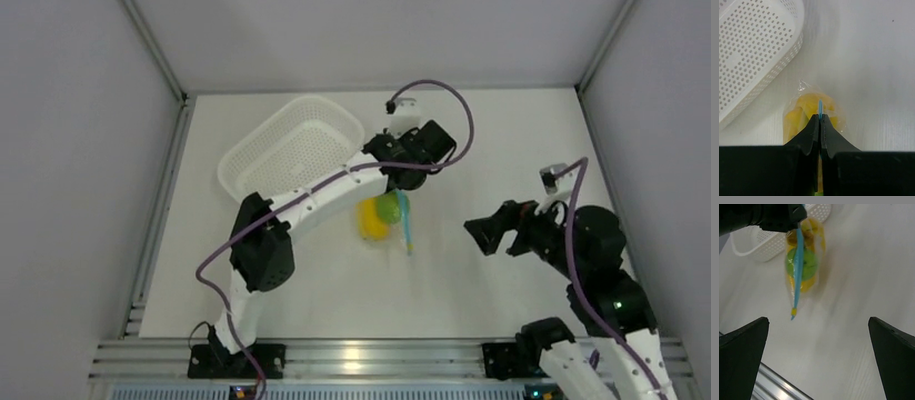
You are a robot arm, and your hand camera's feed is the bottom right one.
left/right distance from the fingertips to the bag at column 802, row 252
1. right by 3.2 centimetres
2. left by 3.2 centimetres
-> 2. left by 3.2 centimetres
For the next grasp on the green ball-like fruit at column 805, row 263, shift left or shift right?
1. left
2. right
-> 1. left
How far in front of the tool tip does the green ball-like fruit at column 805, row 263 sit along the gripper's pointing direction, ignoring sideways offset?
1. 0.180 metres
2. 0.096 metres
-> 1. 0.180 metres
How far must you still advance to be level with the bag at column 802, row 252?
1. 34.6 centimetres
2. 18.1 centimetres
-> 2. 18.1 centimetres
